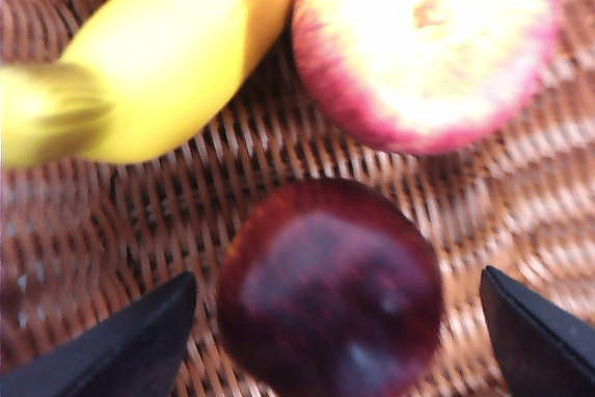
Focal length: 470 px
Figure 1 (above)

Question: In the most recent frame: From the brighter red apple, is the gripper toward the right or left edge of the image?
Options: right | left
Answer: left

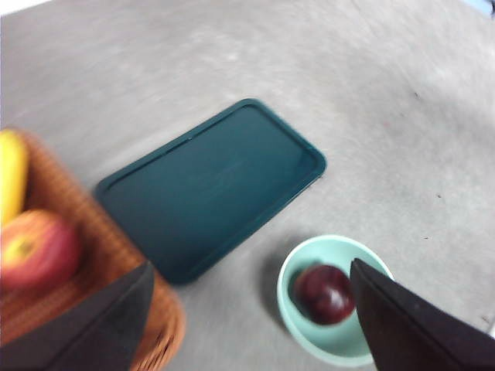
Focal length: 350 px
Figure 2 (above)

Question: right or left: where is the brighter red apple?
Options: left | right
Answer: left

